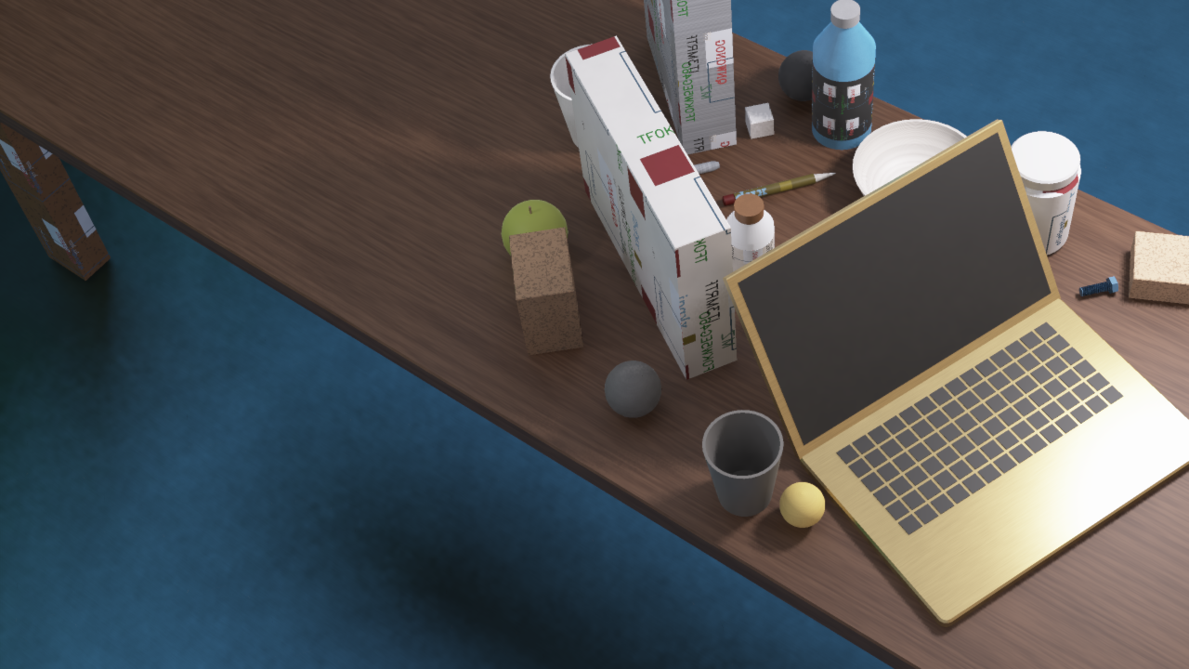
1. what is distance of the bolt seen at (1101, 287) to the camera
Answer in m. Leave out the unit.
1.75
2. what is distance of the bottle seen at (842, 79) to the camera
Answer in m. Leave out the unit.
1.81
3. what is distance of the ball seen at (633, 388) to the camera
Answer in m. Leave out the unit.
1.68
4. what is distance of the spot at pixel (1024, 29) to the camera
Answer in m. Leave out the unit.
2.99
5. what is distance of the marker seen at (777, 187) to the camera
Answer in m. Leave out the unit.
1.87
